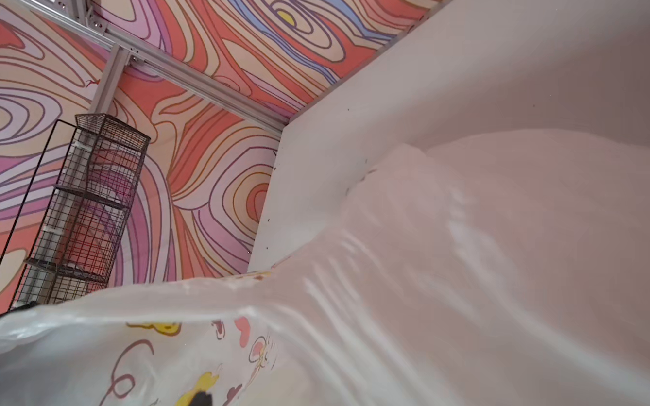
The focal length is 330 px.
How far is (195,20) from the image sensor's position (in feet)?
1.92

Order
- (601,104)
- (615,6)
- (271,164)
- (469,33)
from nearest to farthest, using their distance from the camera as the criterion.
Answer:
(601,104)
(615,6)
(469,33)
(271,164)

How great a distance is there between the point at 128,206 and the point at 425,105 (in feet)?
1.85

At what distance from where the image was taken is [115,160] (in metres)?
0.61

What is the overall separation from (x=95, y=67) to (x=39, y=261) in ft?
1.24

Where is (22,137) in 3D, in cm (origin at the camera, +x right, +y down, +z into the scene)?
(-56.5, -11.5, 53.9)

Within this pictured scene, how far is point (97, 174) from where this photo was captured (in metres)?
0.59

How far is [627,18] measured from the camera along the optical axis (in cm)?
25.8

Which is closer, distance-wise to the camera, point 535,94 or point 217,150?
point 535,94

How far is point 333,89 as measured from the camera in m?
0.66

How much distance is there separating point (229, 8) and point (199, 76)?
0.681 ft

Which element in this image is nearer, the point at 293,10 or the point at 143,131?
the point at 293,10

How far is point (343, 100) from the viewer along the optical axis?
579 millimetres

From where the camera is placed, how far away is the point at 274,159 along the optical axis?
0.81 m

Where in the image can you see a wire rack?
(90, 214)

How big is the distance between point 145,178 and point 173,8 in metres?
0.31

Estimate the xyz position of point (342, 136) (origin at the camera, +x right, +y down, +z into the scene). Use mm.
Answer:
(24, -99, 539)

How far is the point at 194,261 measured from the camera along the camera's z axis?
2.244ft
